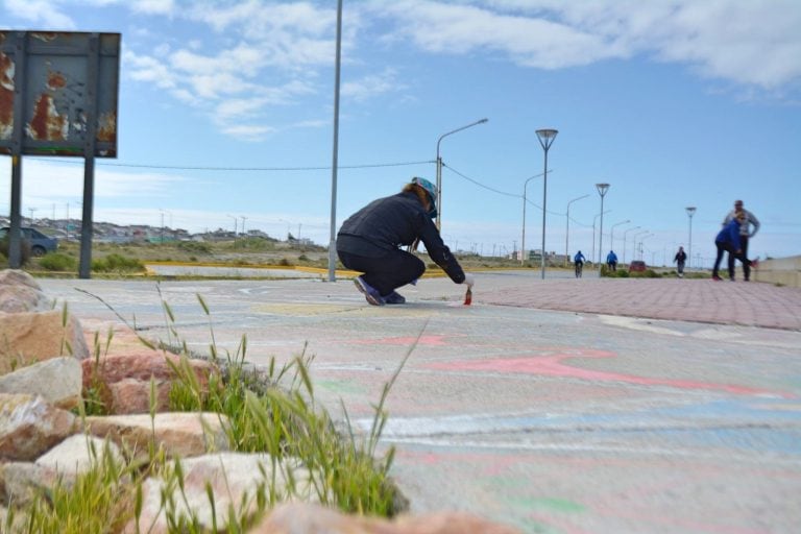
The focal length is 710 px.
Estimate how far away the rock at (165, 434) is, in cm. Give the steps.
Edge pixels: (85, 425), (230, 425)
True size ≈ 37.3 cm
Size in the image = 230 - 85 = 145 px
Depth = focal length * true size / size in the image = 710 * 37.3 / 145 = 182.6 cm
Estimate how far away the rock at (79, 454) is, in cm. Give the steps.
Edge pixels: (37, 464), (116, 444)
True size ≈ 19.6 cm
Size in the image = sqrt((116 - 37)^2 + (464 - 444)^2) = 81 px
Depth = focal length * true size / size in the image = 710 * 19.6 / 81 = 171.8 cm
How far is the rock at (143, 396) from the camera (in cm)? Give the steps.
Edge pixels: (109, 390), (170, 388)
True size ≈ 19.6 cm
Size in the image = sqrt((170 - 109)^2 + (390 - 388)^2) = 61 px
Depth = focal length * true size / size in the image = 710 * 19.6 / 61 = 228.1 cm
